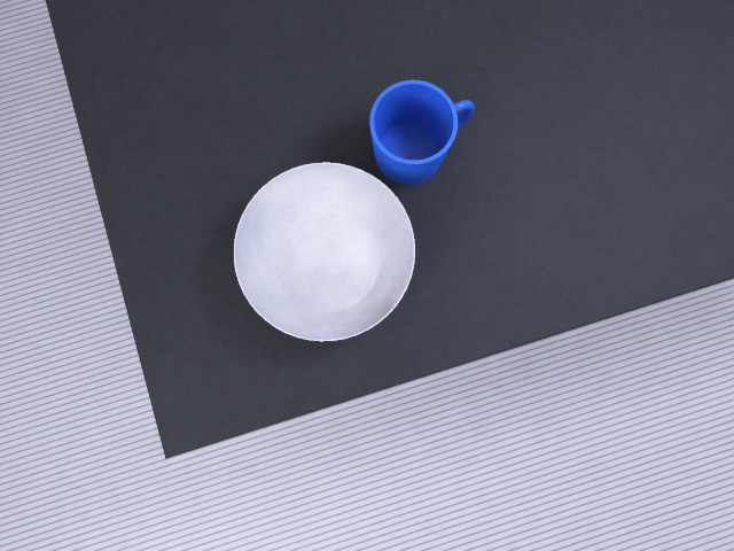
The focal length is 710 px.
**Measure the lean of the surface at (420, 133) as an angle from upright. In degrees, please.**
89

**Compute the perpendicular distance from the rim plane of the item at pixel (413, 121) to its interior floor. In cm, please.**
9

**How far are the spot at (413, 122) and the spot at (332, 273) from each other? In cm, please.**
20

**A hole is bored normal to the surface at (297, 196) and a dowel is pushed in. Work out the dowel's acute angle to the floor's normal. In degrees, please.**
52

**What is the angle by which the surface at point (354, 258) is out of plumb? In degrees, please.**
90

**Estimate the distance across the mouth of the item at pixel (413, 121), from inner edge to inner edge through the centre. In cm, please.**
8

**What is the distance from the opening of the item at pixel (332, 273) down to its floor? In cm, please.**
6

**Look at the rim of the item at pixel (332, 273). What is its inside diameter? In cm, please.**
19

